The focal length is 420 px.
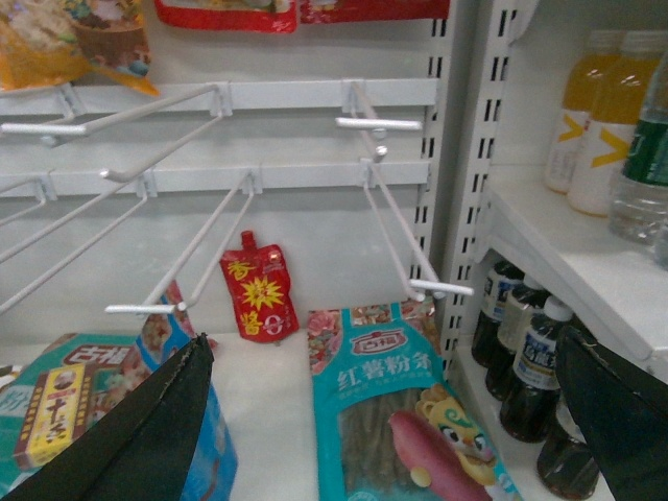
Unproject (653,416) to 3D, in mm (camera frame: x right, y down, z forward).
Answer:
(54, 27, 73)

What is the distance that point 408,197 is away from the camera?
1.949 feet

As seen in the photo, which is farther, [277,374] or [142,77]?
[277,374]

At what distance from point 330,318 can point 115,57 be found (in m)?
0.434

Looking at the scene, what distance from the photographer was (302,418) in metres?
0.529

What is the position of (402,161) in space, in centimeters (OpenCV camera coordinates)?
(7.6, -13.0, 54.7)

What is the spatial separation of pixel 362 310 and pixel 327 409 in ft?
0.622

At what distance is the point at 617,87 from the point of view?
1.377 ft

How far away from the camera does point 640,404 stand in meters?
0.075

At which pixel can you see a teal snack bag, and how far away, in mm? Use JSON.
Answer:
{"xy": [390, 418], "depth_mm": 472}

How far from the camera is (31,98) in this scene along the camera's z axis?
0.450 metres

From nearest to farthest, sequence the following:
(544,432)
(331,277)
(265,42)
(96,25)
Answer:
(96,25)
(265,42)
(544,432)
(331,277)

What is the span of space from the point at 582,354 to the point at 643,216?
1.321 feet

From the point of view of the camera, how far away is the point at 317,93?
0.478 metres

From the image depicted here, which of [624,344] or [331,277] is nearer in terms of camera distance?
[624,344]

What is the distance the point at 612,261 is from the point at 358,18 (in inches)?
13.76

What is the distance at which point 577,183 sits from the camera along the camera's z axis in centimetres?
47.9

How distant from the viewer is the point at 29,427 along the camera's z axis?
1.434ft
